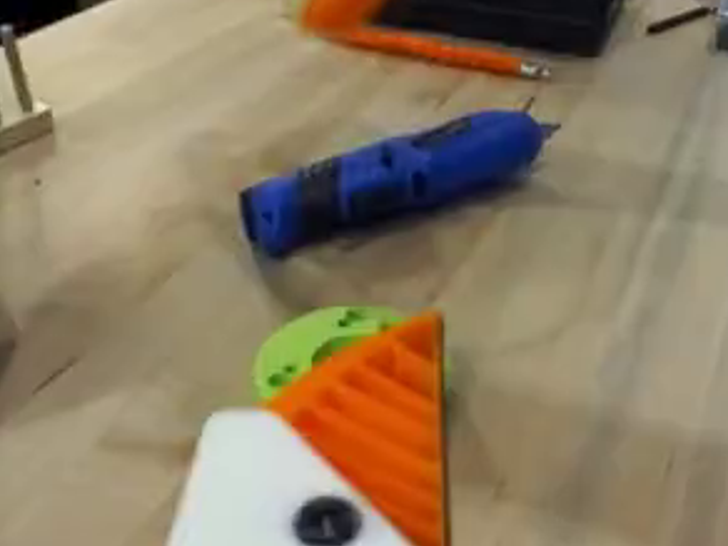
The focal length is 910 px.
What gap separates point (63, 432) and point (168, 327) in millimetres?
79

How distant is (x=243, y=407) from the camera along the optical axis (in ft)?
1.350

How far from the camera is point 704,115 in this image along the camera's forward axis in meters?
0.680

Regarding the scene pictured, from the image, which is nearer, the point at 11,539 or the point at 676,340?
the point at 11,539

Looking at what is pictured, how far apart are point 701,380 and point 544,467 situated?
10.3 centimetres

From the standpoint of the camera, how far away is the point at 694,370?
1.425 ft

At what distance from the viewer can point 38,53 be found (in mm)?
761

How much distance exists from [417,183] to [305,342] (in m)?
0.153

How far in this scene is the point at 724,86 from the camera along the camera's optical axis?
2.401 feet

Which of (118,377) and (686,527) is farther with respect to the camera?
(118,377)

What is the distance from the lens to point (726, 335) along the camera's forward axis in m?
0.457

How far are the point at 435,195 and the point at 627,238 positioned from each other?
0.118 m

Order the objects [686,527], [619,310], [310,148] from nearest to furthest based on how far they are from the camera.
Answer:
[686,527]
[619,310]
[310,148]

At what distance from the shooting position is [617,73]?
74.8cm

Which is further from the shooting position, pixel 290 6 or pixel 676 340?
pixel 290 6

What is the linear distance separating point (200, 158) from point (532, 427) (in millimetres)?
314

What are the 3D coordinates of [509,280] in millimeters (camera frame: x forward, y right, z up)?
(497, 81, -4)

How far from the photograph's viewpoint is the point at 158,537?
35.4 cm

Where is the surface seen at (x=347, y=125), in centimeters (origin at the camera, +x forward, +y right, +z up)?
(65.8, -1.0, 10.5)

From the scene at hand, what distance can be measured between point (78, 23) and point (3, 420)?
1.659ft

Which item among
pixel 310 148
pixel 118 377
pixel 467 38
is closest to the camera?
pixel 118 377

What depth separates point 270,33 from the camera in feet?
2.663

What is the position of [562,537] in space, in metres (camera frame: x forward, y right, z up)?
(0.351, 0.079, -0.105)
